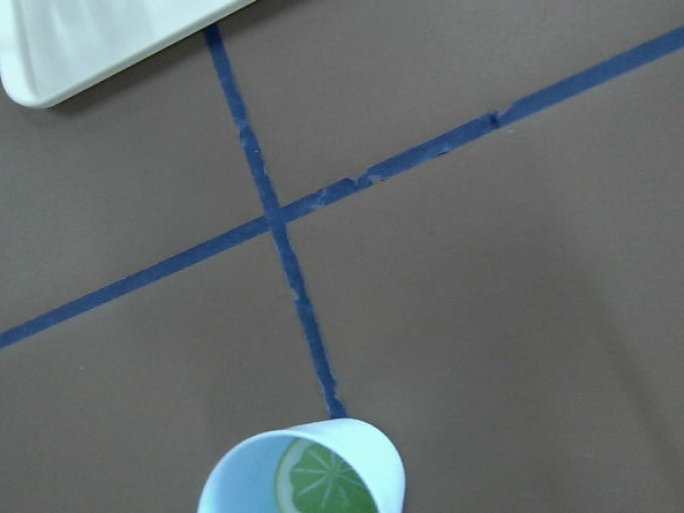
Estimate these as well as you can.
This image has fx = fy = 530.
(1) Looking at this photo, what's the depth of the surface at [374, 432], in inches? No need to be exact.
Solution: Approx. 10 inches.
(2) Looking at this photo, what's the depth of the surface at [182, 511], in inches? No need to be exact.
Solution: Approx. 12 inches.
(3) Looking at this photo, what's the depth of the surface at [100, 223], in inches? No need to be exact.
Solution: Approx. 13 inches.
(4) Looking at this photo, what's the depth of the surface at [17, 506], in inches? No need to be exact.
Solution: Approx. 13 inches.
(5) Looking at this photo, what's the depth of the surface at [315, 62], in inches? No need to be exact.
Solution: Approx. 12 inches.
